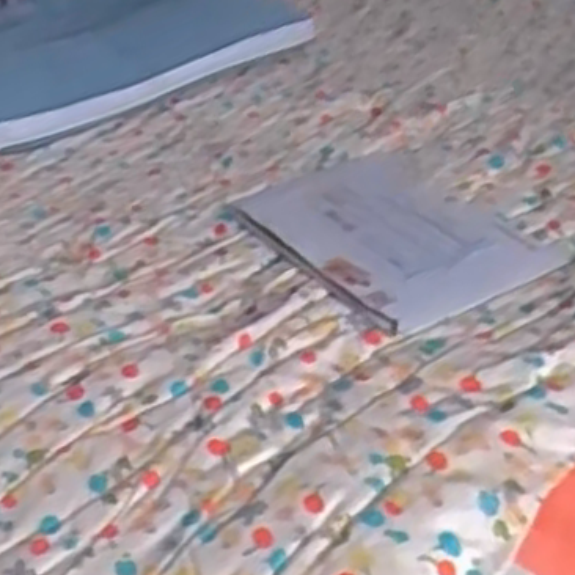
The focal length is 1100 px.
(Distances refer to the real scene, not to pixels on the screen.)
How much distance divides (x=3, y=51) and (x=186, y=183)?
0.37m

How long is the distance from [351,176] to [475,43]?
1.296 feet

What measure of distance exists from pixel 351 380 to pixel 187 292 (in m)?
0.22

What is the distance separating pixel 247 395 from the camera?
101.0cm

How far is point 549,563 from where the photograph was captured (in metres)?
0.91

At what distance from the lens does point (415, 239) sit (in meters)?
1.22

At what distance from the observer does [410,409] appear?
0.98 m

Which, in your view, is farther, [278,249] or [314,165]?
[314,165]

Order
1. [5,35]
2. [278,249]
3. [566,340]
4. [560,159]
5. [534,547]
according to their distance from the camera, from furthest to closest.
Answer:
[5,35]
[560,159]
[278,249]
[566,340]
[534,547]

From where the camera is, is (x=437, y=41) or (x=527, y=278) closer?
(x=527, y=278)

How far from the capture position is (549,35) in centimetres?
162.4

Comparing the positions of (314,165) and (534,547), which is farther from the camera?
(314,165)

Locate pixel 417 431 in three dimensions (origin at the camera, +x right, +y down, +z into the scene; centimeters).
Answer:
(10.8, 12.1, 96.1)

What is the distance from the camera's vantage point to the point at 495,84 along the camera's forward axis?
1.50 m

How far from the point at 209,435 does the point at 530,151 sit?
2.027 feet

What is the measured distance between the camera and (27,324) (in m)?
1.12

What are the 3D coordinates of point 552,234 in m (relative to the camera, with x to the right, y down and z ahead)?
(0.285, -0.058, 1.228)

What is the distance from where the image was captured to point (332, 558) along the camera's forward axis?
850mm

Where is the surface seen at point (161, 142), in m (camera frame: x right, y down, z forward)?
(-0.170, -0.196, 1.468)

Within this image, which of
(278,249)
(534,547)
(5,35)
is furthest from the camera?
(5,35)

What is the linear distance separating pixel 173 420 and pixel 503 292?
364mm

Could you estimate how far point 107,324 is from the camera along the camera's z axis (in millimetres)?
1112

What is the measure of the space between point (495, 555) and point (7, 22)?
1101 millimetres
